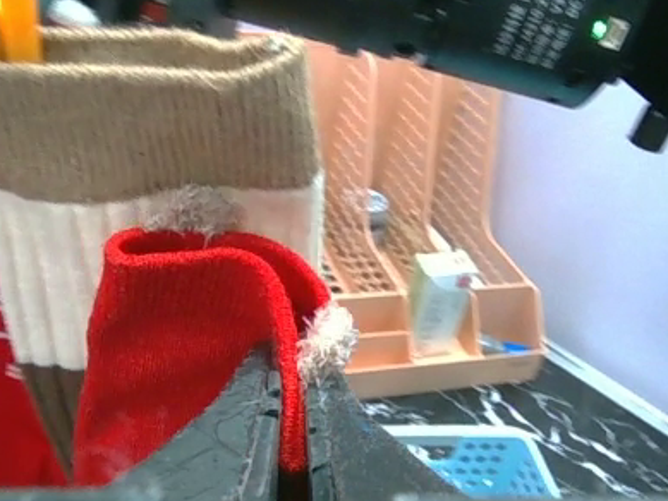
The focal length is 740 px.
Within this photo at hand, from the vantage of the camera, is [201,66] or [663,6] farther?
[663,6]

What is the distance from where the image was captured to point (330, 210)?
0.98 metres

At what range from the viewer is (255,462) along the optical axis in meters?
0.09

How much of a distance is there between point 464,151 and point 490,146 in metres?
0.05

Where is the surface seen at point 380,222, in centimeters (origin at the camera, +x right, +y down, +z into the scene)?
(6.0, -3.6, 97.3)

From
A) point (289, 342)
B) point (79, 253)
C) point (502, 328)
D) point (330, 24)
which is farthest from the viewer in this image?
point (502, 328)

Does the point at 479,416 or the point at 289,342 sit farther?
the point at 479,416

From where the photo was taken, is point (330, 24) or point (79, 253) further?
point (330, 24)

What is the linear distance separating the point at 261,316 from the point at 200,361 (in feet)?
0.06

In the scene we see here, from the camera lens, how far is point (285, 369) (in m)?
0.12

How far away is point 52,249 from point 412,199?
81.4cm

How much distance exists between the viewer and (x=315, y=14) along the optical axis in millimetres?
189

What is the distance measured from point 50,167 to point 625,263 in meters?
0.83

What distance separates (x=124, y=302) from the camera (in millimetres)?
134

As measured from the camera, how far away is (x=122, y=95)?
0.12 metres

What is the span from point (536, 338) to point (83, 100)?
775 mm

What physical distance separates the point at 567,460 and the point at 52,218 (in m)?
0.71

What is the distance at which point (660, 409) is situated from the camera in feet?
2.92

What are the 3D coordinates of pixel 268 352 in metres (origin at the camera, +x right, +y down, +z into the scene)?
(-0.011, 0.018, 0.129)

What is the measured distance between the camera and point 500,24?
7.46 inches

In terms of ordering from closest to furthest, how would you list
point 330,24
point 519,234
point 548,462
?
point 330,24 < point 548,462 < point 519,234

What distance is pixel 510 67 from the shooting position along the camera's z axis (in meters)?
0.20

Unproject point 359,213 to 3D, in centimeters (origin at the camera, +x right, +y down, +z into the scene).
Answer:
(3.0, -4.4, 90.0)
